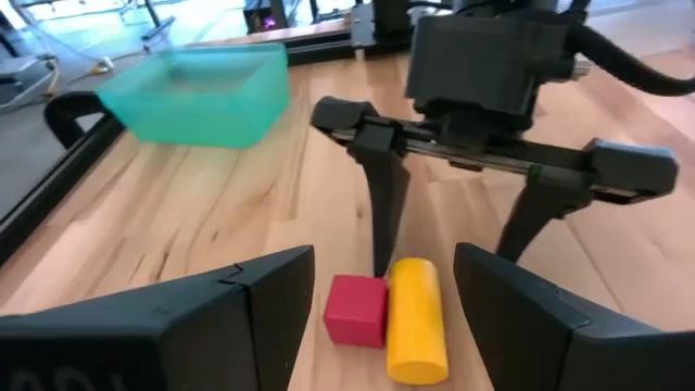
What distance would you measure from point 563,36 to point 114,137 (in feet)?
1.56

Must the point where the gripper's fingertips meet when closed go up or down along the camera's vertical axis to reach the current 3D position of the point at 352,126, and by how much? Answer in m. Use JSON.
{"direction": "up", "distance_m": 0.060}

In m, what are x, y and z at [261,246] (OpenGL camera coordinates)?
(-0.069, -0.036, -0.269)

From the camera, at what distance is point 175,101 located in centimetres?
35.0

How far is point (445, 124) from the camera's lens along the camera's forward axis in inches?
7.32

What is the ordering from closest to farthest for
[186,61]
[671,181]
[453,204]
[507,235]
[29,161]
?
[671,181] → [507,235] → [453,204] → [186,61] → [29,161]

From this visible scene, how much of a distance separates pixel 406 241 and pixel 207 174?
0.21m

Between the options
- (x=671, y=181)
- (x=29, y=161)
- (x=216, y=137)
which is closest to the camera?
(x=671, y=181)

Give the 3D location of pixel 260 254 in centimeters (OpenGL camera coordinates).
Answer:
(-6.8, -4.2, -26.4)

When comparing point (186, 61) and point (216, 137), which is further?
point (186, 61)

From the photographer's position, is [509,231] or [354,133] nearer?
[509,231]

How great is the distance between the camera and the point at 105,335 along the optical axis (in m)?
0.04

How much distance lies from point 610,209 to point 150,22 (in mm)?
4616

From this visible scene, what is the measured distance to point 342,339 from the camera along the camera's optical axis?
0.20 m

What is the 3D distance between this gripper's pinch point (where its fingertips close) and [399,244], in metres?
0.15

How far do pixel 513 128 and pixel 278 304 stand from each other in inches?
6.05

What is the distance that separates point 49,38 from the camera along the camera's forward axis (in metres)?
3.60

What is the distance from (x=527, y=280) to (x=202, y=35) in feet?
12.44

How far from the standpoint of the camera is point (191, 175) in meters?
0.35

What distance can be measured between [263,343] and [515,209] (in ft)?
0.51

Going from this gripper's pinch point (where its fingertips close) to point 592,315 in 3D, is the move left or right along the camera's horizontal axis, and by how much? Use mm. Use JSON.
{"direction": "right", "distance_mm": 33}

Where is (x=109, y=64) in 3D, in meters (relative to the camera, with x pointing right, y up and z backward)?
(-2.137, 1.189, -3.074)

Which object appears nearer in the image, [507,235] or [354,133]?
[507,235]

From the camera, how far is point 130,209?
325mm

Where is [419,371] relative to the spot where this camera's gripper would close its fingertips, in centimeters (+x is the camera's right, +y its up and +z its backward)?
(2.3, -6.5, -6.1)

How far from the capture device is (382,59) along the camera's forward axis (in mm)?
499

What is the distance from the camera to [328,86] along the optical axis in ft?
1.50
